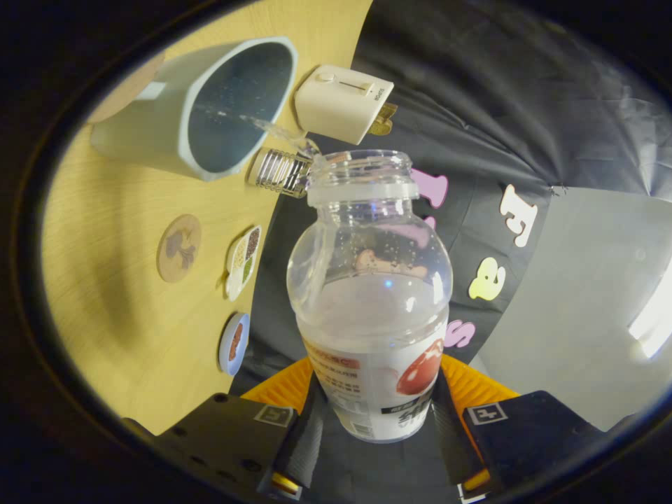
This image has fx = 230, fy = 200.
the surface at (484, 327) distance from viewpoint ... 1087 millimeters
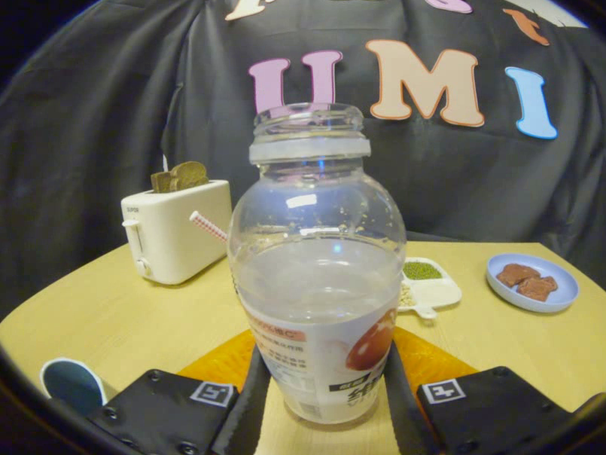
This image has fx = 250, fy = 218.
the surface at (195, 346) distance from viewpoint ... 234 millimeters
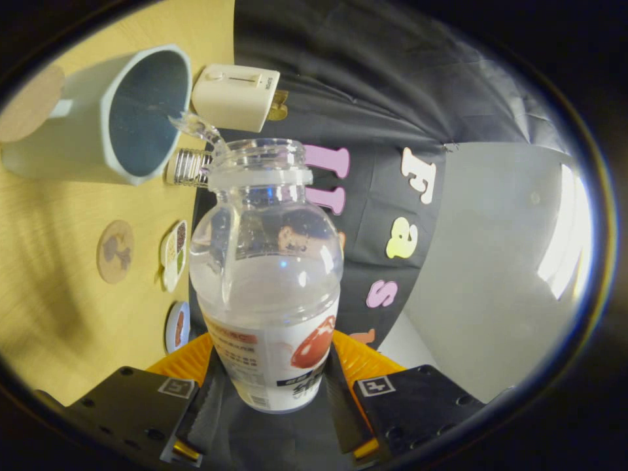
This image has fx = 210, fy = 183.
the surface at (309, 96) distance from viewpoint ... 759 millimeters
